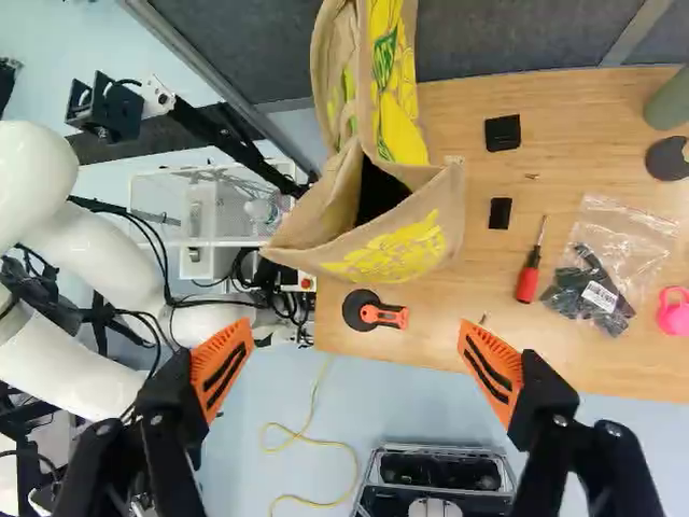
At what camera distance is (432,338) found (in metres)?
0.538

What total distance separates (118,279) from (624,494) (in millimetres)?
634

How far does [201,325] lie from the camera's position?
21.52 inches

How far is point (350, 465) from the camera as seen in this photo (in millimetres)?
1252

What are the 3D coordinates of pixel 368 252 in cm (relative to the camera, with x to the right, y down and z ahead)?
(1.7, -2.1, 29.3)

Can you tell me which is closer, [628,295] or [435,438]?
[628,295]

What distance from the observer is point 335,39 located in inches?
12.32

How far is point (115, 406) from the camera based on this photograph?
1.311ft

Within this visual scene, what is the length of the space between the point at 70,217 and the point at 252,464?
1539 mm

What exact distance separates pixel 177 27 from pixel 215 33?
3.00 inches

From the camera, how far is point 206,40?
525 millimetres

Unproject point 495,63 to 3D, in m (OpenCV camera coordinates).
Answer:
(0.303, -0.445, 0.534)

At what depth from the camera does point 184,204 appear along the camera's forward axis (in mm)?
840

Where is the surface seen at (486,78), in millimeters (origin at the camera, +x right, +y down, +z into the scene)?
(277, -406, 527)

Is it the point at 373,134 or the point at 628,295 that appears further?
the point at 628,295

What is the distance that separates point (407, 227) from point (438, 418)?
1.181 m

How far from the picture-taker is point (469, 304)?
1.711 ft

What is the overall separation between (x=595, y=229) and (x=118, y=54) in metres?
3.089

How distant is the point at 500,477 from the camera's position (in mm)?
948

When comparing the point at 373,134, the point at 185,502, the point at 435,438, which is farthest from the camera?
the point at 435,438

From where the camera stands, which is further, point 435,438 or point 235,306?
point 435,438

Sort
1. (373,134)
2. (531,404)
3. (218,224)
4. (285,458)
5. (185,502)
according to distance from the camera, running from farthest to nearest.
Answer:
(285,458) → (218,224) → (373,134) → (531,404) → (185,502)

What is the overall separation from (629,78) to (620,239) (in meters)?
0.315
